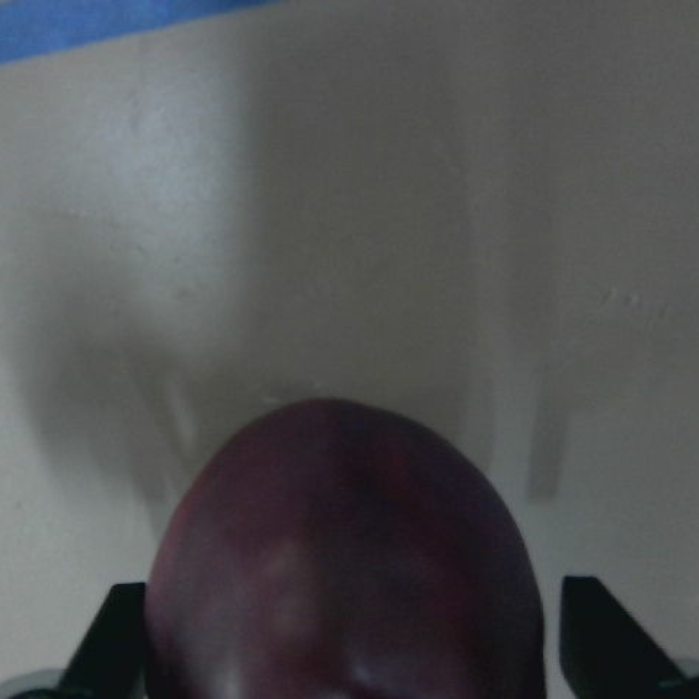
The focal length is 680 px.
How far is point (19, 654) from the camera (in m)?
0.17
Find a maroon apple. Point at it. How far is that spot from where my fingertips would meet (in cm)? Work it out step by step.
Where the fingertips would meet: pixel (350, 594), depth ≈ 16.0 cm
Maroon apple: pixel (341, 559), depth ≈ 11.7 cm
Ahead = object depth − fingertip depth = 11.7 − 16.0 = -4.3 cm
Right of the fingertips ≈ -0.5 cm
Down from the fingertips ≈ -2.2 cm
Straight-line distance = √(ahead² + right² + down²) = √((-4.3)² + (-0.5)² + (-2.2)²) = 4.9 cm
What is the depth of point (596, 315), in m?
0.14
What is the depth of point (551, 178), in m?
0.13
